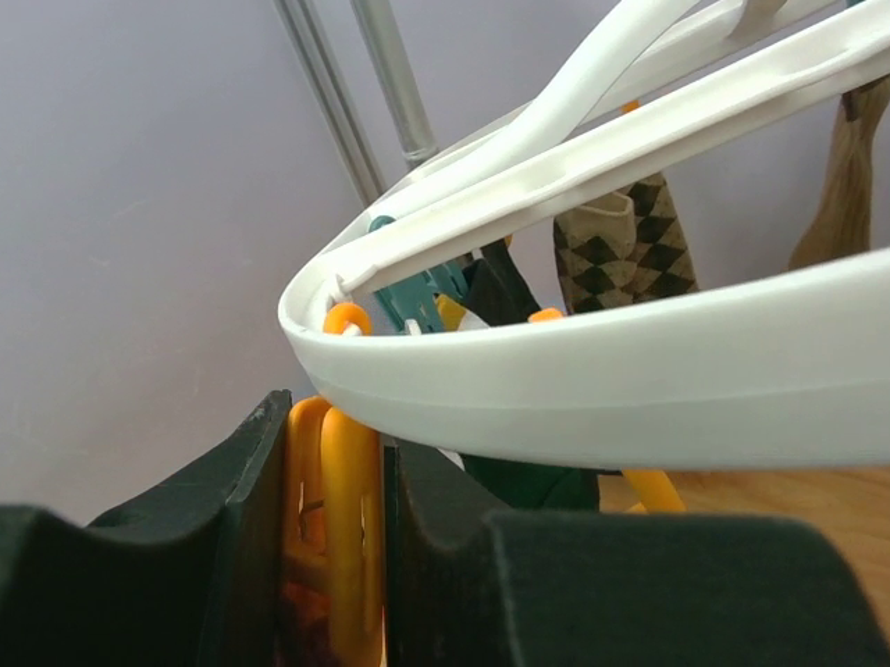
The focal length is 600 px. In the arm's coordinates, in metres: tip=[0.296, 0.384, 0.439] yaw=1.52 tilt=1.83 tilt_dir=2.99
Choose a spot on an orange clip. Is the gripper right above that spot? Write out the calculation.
Orange clip: at (349, 516)
Going straight down, the gripper lands at: (336, 408)
Offset right in the picture ~ 0.004 m
Offset up in the picture ~ -0.034 m
Picture right, in the arm's axes = (cos(yaw), sin(yaw)) = (cos(1.52), sin(1.52)) = (0.051, 0.999)
Picture up, in the arm's axes = (-sin(yaw), cos(yaw)) = (-0.999, 0.051)
Move = offset right * picture right + offset up * picture up = 0.004 * (0.051, 0.999) + (-0.034) * (-0.999, 0.051) = (0.034, 0.002) m
Target = tip + move = (0.296, 0.384) + (0.034, 0.002) = (0.330, 0.386) m
Length of the move = sqrt(0.034**2 + 0.002**2) = 0.034 m
Lined up (within 0.02 m)? 0.034 >= 0.02, so no
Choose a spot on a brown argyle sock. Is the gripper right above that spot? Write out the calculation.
Brown argyle sock: at (626, 250)
Going straight down, the gripper lands at: (336, 408)
Offset right in the picture ~ 0.134 m
Offset up in the picture ~ 0.231 m
Picture right, in the arm's axes = (cos(yaw), sin(yaw)) = (cos(1.52), sin(1.52)) = (0.051, 0.999)
Picture up, in the arm's axes = (-sin(yaw), cos(yaw)) = (-0.999, 0.051)
Move = offset right * picture right + offset up * picture up = 0.134 * (0.051, 0.999) + 0.231 * (-0.999, 0.051) = (-0.224, 0.146) m
Target = tip + move = (0.296, 0.384) + (-0.224, 0.146) = (0.072, 0.530) m
Length of the move = sqrt((-0.224)**2 + 0.146**2) = 0.267 m
Lined up (within 0.02 m)? 0.267 >= 0.02, so no
